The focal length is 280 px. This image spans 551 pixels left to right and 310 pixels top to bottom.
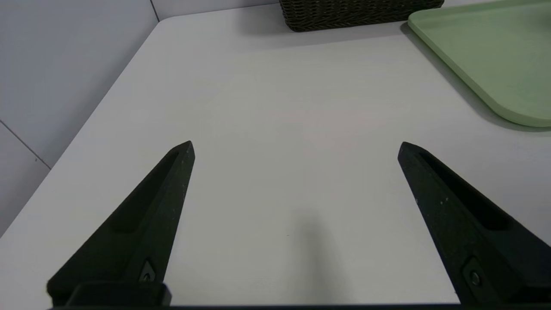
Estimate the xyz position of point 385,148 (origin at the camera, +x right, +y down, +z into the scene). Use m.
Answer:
(0.095, -0.007, 0.240)

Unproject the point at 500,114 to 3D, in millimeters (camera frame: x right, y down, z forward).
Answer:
(203, -38, 247)

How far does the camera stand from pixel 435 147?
9.21 inches

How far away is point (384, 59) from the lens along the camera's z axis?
34.7cm

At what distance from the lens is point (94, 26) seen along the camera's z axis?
379 mm

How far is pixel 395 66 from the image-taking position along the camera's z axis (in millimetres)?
333

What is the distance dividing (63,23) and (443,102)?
1.428 ft

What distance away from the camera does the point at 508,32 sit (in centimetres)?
35.6

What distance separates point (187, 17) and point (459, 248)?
0.603 metres

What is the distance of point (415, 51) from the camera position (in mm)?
352

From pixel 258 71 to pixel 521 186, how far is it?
29.0cm

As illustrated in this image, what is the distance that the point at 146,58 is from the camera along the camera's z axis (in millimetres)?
432

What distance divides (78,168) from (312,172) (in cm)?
22.5

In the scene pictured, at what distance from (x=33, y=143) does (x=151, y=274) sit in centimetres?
29.0

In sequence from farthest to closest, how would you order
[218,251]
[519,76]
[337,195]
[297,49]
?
[297,49] → [519,76] → [337,195] → [218,251]

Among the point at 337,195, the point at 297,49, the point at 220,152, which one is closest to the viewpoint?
the point at 337,195

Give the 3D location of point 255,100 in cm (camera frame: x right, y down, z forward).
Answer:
(-2.2, -6.3, 31.5)

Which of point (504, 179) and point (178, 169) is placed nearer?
point (178, 169)

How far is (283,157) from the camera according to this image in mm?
246

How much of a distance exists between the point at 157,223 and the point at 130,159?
0.215 meters

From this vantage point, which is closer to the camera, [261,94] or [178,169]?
[178,169]

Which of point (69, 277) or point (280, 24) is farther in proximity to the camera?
point (280, 24)

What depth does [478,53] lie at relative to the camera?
32.9cm
